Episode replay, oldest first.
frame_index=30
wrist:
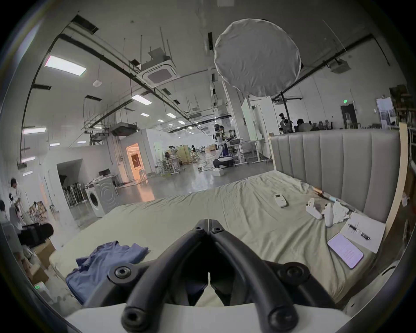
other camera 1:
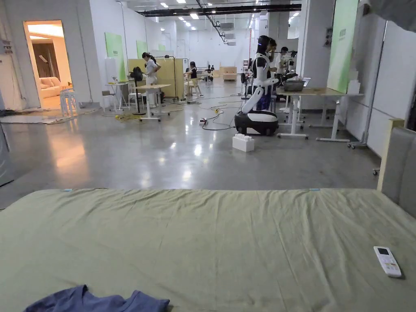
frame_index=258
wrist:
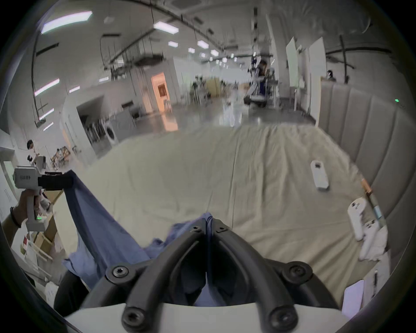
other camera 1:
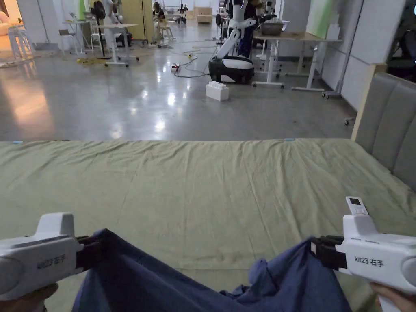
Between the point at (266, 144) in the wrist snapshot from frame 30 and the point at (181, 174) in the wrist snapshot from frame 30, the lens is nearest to the point at (266, 144) in the wrist snapshot from frame 30.
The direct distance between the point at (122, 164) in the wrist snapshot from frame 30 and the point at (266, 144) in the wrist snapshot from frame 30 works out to 8.01 metres.
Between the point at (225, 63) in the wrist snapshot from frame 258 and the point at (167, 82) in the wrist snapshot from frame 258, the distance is 3.40 metres.
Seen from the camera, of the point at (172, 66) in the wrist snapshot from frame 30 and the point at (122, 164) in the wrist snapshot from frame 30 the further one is the point at (122, 164) in the wrist snapshot from frame 30.
